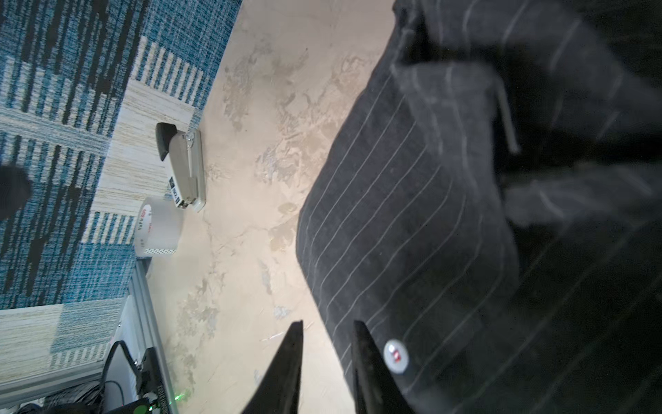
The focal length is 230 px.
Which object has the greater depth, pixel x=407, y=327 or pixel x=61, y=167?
Probably pixel x=61, y=167.
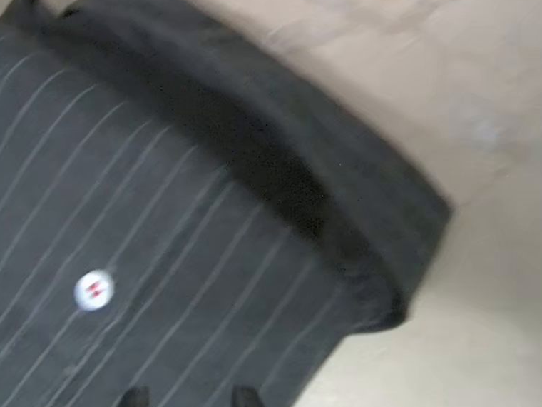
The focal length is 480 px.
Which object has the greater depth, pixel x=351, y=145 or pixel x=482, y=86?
Probably pixel x=482, y=86.
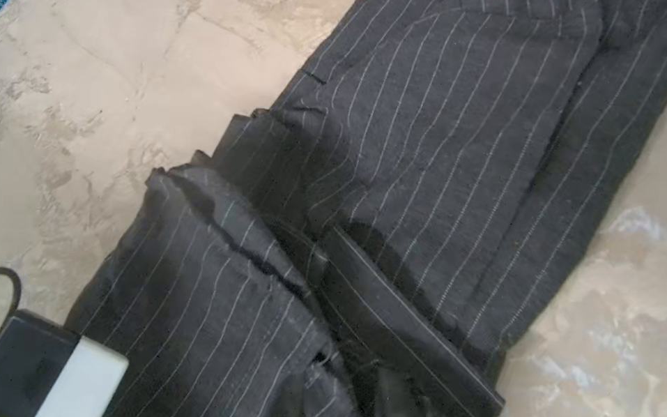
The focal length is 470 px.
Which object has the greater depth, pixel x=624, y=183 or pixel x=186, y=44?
Probably pixel x=186, y=44.
